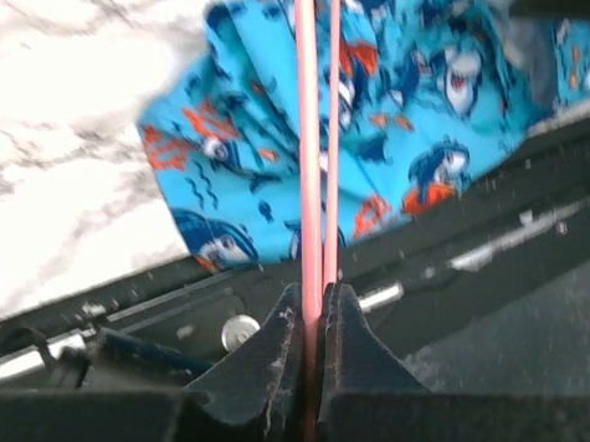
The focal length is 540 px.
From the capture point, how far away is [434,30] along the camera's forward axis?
0.46 m

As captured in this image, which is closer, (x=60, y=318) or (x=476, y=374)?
(x=60, y=318)

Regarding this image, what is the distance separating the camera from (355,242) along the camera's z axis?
454 millimetres

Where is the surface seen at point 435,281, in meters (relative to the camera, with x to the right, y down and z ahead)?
(0.127, 0.054, 0.475)

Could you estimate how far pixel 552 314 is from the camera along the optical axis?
1.694 ft

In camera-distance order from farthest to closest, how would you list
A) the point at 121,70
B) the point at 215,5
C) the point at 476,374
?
the point at 476,374 > the point at 121,70 > the point at 215,5

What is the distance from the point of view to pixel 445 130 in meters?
0.44

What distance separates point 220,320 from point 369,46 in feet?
0.76

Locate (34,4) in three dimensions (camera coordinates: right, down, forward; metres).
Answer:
(-0.176, -0.147, 0.382)

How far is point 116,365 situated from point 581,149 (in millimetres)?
493

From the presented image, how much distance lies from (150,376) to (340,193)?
204mm

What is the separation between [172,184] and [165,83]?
0.245 ft

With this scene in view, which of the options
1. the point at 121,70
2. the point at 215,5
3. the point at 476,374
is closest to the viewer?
the point at 215,5

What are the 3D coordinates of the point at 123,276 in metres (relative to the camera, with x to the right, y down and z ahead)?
(-0.121, 0.040, 0.398)

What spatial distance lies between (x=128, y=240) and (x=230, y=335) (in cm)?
10.2

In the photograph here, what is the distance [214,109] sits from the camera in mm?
394

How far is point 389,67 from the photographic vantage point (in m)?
0.41

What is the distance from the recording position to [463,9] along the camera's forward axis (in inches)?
17.24

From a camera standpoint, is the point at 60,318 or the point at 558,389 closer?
the point at 60,318

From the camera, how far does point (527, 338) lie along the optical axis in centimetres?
50.6

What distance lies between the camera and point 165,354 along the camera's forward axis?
0.28m

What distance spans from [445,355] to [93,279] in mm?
301

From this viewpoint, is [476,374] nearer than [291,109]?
No
